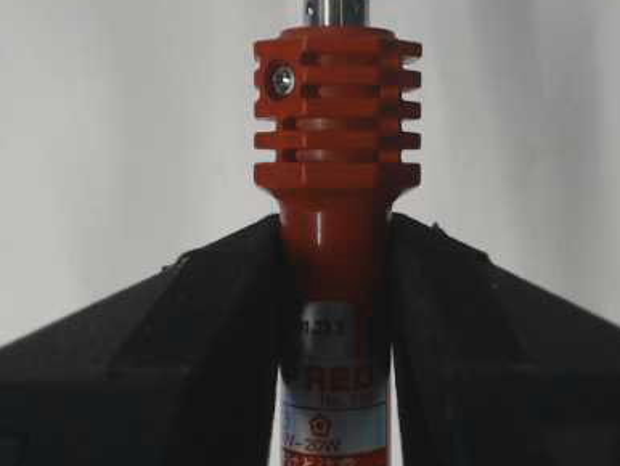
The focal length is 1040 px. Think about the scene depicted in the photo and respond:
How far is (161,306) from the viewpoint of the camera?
0.103 metres

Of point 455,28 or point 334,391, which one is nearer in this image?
point 334,391

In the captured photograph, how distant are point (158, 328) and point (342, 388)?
0.057 m

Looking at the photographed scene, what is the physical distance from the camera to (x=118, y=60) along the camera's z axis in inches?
8.26

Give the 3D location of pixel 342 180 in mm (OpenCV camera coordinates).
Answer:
(5, -7, 143)

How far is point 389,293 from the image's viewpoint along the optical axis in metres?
0.151

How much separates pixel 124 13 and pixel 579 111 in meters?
0.097

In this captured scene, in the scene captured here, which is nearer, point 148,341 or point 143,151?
point 148,341

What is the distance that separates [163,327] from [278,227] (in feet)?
0.190

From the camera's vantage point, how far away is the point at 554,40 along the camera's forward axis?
21.4 centimetres

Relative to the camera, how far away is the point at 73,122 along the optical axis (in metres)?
0.214

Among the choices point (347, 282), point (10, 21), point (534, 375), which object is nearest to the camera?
point (534, 375)

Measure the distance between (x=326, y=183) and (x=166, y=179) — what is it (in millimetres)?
84

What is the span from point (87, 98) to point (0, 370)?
136 mm

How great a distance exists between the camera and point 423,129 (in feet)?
0.720

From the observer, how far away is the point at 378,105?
0.472ft

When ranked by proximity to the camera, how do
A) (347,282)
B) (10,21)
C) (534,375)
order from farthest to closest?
(10,21)
(347,282)
(534,375)

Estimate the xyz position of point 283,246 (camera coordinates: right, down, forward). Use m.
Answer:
(-0.004, 0.002, 0.151)

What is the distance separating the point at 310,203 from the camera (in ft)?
0.484

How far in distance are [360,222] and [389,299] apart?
0.48 inches

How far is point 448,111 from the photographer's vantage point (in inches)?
8.60

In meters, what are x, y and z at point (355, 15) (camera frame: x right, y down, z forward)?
(0.007, -0.032, 0.151)

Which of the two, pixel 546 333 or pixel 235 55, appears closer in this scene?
pixel 546 333
